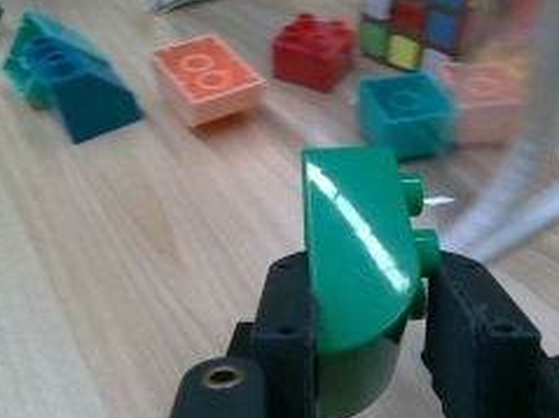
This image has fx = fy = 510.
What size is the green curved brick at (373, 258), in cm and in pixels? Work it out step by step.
Real span ≈ 5.1 cm
Endpoints: (365, 148), (383, 390)
Span in pixels = √((383 - 365)² + (390 - 148)²) = 243 px
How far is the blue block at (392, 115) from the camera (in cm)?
21.4
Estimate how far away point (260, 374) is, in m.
0.069
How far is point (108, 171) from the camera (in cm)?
20.6
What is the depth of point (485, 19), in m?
0.236
